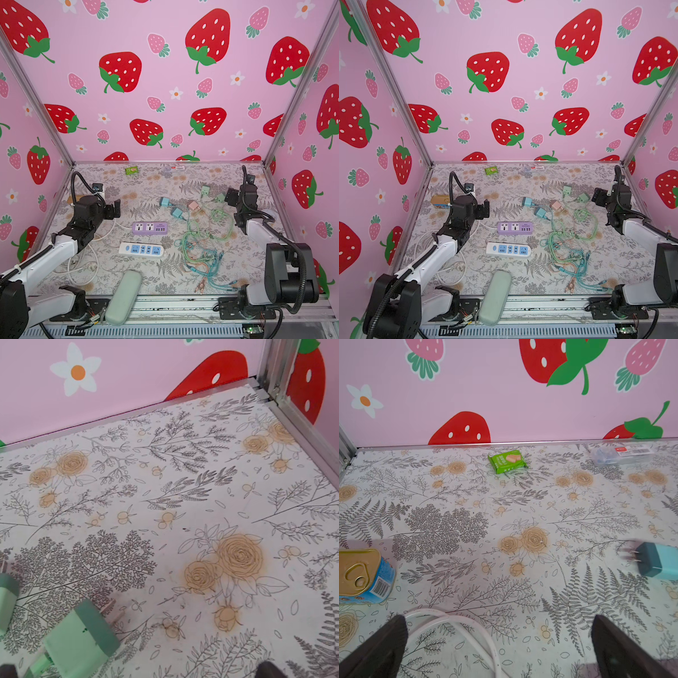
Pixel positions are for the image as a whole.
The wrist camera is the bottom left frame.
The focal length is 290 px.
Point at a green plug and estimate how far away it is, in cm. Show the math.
Position in the image: (81, 644)
Edges: (47, 634), (91, 677)
Size in pixels = √((91 - 47)² + (677 - 634)²) = 62 px
Real size ≈ 4.5 cm
Distance from the camera = focal length × real size / size in pixels = 290 × 4.5 / 62 = 21.0 cm
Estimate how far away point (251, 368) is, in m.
0.427
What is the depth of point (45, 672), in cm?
23.4
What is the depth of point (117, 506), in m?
0.315
